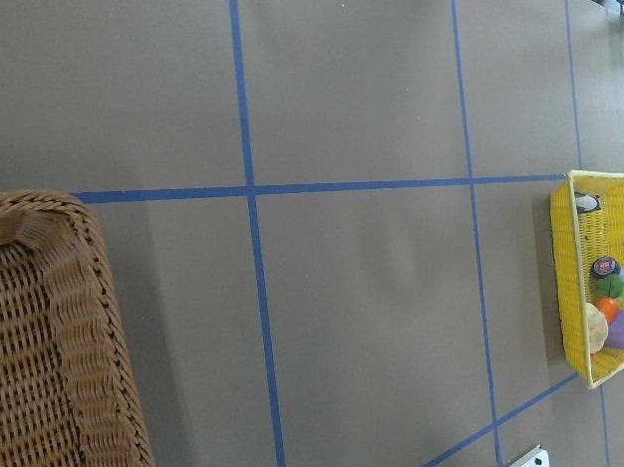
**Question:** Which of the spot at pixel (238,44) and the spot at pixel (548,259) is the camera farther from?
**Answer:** the spot at pixel (548,259)

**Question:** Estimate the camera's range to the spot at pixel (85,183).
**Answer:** about 415 mm

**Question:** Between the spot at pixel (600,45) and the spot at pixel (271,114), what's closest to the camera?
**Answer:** the spot at pixel (271,114)

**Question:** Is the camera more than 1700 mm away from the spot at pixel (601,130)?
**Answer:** nope

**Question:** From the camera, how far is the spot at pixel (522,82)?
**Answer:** about 748 mm

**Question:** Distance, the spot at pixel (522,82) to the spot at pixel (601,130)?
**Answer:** about 199 mm

